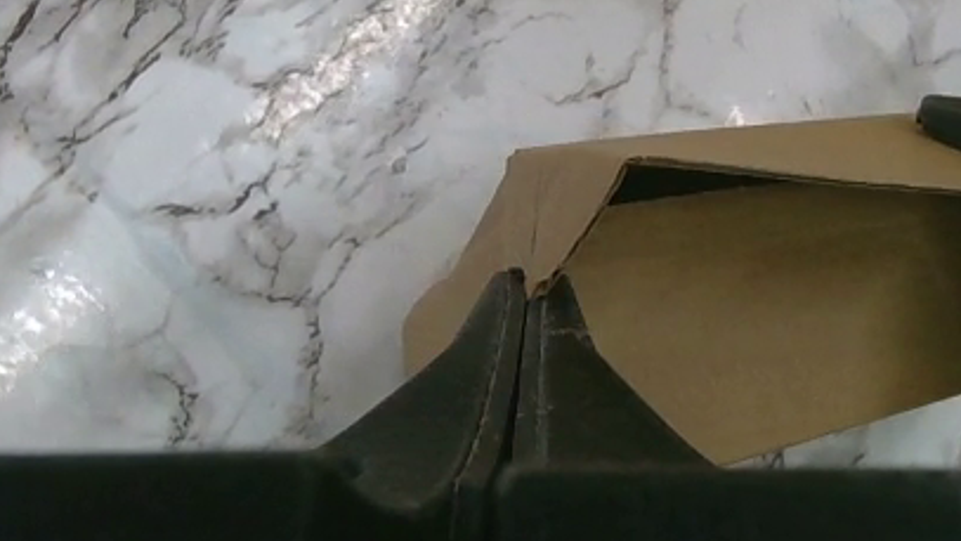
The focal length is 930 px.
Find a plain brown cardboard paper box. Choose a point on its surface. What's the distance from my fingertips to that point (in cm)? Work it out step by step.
Where the fingertips would meet: pixel (531, 293), depth ≈ 14.9 cm
Plain brown cardboard paper box: pixel (839, 289), depth ≈ 18.5 cm
Forward = object depth - fingertip depth = 18.5 - 14.9 = 3.6 cm
Right of the fingertips ≈ 6.0 cm
Down from the fingertips ≈ 0.4 cm
Distance = sqrt(forward^2 + right^2 + down^2) = sqrt(3.6^2 + 6.0^2 + 0.4^2) = 7.0 cm
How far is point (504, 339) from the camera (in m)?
0.111
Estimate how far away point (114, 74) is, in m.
0.232
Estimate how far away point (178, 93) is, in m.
0.237
